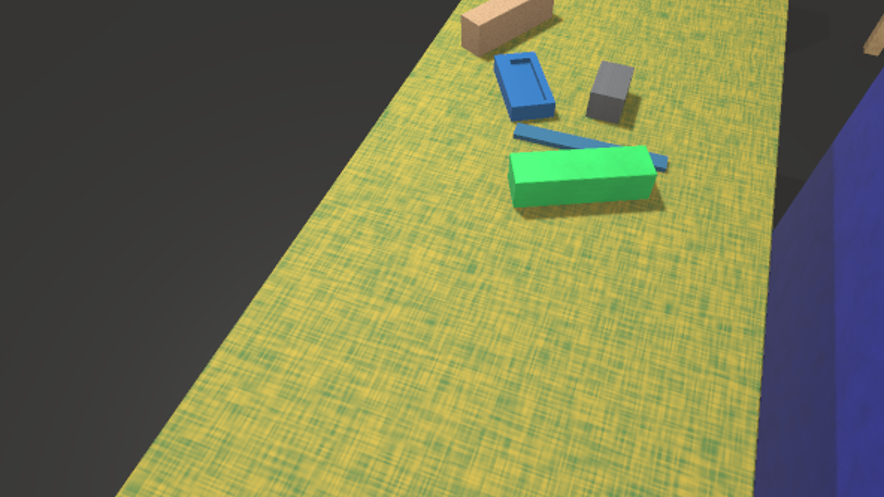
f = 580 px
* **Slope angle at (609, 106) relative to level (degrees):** 90
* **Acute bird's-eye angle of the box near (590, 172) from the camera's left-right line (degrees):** 4
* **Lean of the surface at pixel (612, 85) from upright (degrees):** 90
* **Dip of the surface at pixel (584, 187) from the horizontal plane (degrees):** 89
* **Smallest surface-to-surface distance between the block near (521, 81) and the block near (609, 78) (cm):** 4
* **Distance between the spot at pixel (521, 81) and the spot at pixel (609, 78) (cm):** 12
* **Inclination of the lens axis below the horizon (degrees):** 53
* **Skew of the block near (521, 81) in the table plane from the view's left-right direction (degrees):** 81
